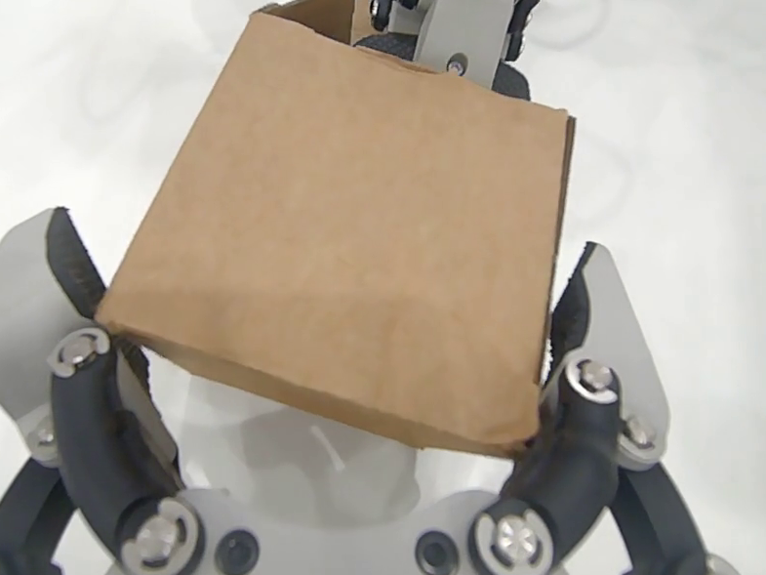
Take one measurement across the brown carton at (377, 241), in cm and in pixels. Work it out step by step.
Physical span ≈ 8.7 cm
Edge pixels: (173, 161), (547, 309)
Span in the image = √((547 - 173)² + (309 - 161)²) = 402 px
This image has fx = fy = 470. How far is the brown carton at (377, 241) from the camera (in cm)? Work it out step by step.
Distance from the camera = focal length · physical span / span in the image = 470 · 8.7 / 402 = 10.2 cm
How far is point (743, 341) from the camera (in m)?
0.178
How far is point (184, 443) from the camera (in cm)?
14.6
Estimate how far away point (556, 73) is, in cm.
22.5
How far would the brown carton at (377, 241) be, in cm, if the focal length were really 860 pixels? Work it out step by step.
Distance from the camera = focal length · physical span / span in the image = 860 · 8.7 / 402 = 18.6 cm
